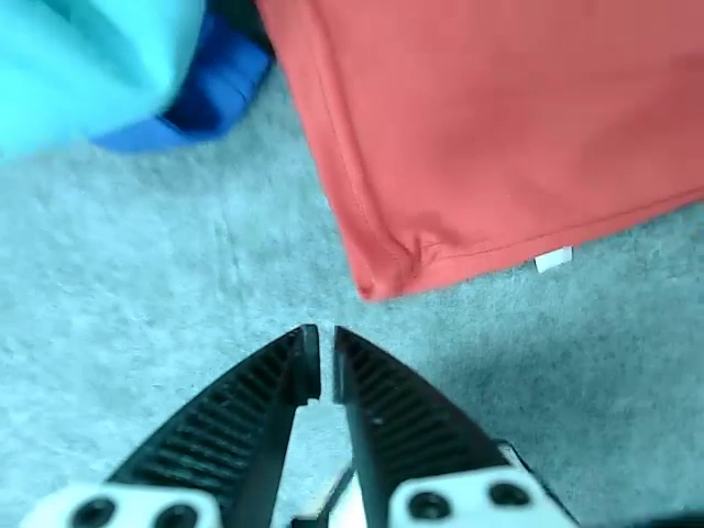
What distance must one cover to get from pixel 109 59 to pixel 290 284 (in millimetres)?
110

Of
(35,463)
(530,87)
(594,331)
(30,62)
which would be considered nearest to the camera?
(30,62)

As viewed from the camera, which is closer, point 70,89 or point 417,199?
point 70,89

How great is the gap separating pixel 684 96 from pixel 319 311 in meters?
0.159

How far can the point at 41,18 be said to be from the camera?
119 mm

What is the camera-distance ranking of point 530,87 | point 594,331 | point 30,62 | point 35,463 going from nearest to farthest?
1. point 30,62
2. point 530,87
3. point 594,331
4. point 35,463

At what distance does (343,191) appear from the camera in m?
0.195

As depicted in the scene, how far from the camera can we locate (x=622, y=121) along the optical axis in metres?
0.182

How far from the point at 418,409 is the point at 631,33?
15.8 cm

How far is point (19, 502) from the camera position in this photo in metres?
0.260

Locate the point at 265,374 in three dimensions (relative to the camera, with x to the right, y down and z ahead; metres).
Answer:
(-0.016, 0.025, 0.109)

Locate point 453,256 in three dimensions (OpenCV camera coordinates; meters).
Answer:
(0.046, 0.000, 0.200)

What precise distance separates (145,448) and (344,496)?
0.592 feet

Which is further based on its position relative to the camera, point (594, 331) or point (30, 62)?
point (594, 331)

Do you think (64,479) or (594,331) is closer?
(594,331)

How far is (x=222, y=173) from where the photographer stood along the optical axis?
199 millimetres

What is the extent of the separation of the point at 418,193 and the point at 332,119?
0.043 m

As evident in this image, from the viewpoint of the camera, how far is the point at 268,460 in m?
0.095

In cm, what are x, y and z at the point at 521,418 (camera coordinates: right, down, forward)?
(8.3, 7.2, 22.7)

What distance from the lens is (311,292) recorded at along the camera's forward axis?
0.699 feet

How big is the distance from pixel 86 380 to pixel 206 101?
0.143 meters

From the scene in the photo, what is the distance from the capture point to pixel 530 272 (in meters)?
0.206

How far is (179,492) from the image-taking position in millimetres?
75
